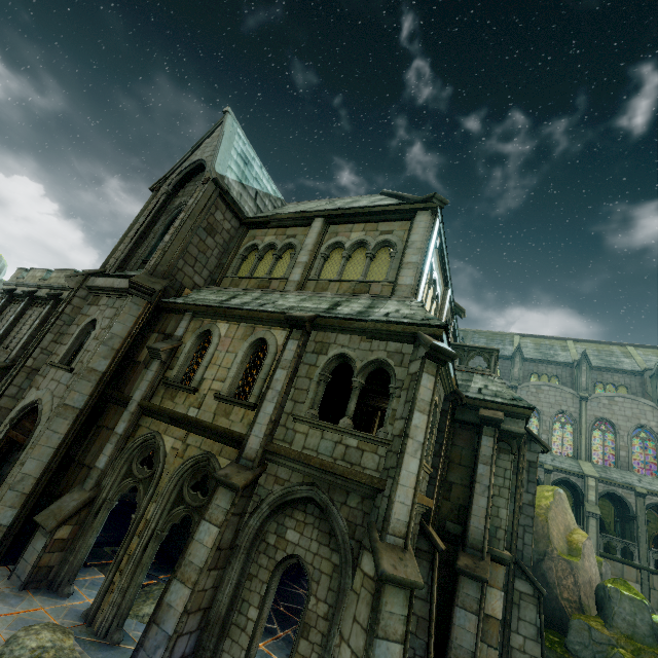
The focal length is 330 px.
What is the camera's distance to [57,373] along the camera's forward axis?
11.5 metres

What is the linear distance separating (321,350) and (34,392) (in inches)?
414

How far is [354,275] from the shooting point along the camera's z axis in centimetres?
2725

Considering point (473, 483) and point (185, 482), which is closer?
point (185, 482)

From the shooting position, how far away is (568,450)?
44438 millimetres

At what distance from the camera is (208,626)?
664cm

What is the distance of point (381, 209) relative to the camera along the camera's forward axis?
12109mm

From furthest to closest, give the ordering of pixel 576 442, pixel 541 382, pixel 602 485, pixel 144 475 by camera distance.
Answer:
pixel 541 382
pixel 576 442
pixel 602 485
pixel 144 475

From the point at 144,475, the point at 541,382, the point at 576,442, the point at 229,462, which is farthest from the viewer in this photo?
the point at 541,382

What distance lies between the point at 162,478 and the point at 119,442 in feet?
6.98

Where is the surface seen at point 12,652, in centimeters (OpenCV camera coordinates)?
(-587, 600, 611)

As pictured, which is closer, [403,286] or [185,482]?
[185,482]

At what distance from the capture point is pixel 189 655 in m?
6.35

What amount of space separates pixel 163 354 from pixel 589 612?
16.9 metres

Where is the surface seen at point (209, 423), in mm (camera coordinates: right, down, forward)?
(-3186, 2502, 8750)

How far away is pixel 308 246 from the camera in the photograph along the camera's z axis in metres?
12.8

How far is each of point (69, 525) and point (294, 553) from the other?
643 cm

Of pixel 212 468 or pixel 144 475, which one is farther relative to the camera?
pixel 144 475

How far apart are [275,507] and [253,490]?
2.07 ft

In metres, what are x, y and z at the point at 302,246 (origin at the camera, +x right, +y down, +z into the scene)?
(-1.03, -3.26, 12.96)

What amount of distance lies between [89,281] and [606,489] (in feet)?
125

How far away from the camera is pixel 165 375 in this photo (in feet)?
35.1

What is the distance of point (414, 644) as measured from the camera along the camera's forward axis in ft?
26.1
